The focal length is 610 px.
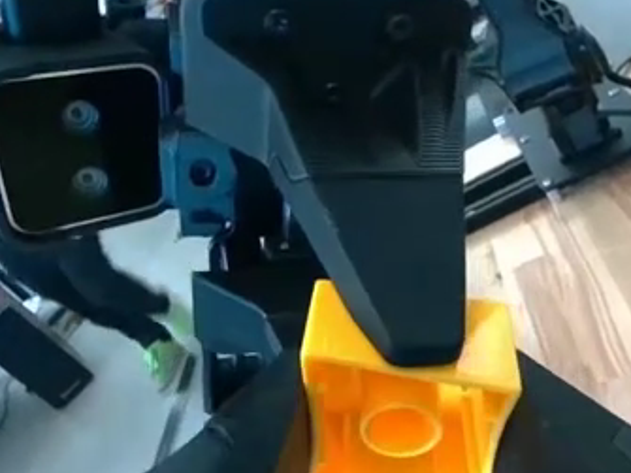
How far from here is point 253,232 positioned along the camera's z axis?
0.580 feet

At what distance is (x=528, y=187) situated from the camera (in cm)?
64.8

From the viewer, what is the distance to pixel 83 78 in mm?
150

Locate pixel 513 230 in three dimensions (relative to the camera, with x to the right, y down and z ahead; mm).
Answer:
(208, -6, 635)

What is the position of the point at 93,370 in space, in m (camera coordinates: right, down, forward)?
(-1.248, 0.757, 3.448)

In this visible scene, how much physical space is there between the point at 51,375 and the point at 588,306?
3.297m

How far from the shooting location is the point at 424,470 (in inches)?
3.97

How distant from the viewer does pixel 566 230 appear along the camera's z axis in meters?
0.585

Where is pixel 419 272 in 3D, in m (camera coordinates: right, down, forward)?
(0.017, 0.006, 0.101)

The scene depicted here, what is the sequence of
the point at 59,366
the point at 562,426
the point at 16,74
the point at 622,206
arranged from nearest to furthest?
the point at 562,426
the point at 16,74
the point at 622,206
the point at 59,366

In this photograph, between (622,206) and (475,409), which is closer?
(475,409)

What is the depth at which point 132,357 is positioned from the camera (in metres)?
3.273

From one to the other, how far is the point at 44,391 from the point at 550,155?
324.4 centimetres

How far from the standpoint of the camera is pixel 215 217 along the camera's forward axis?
169 mm

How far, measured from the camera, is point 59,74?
146 millimetres

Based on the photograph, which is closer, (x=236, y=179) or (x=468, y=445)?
(x=468, y=445)

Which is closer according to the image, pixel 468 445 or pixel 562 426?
pixel 562 426

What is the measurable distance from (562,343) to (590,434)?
0.448 m

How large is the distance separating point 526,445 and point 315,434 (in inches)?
1.35

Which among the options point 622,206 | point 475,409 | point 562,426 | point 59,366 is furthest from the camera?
point 59,366

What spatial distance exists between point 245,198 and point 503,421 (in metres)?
0.103

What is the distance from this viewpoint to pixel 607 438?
0.229 ft
